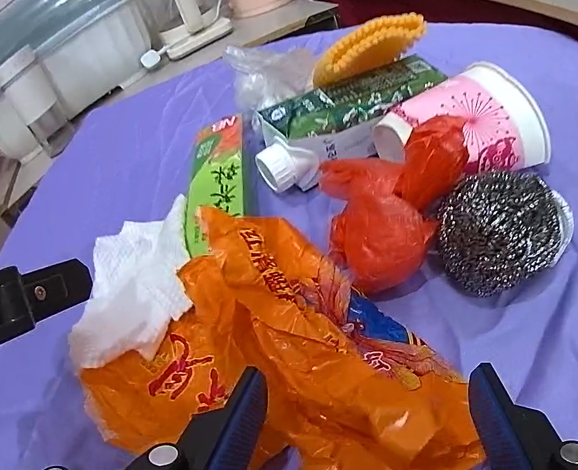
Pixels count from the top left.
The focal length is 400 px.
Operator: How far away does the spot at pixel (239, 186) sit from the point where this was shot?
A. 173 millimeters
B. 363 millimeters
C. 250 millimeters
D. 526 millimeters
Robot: C
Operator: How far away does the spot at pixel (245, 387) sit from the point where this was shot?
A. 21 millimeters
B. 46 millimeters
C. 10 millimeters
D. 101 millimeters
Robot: D
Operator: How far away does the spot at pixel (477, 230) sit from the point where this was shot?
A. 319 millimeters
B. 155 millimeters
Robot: B
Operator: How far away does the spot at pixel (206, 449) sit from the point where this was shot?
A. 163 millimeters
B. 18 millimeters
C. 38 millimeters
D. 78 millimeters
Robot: D
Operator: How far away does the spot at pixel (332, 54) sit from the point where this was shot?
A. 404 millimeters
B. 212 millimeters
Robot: B
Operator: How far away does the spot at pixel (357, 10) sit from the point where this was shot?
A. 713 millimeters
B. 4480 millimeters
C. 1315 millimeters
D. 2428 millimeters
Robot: A
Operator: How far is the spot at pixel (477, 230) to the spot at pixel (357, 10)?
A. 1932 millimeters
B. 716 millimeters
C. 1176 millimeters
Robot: B
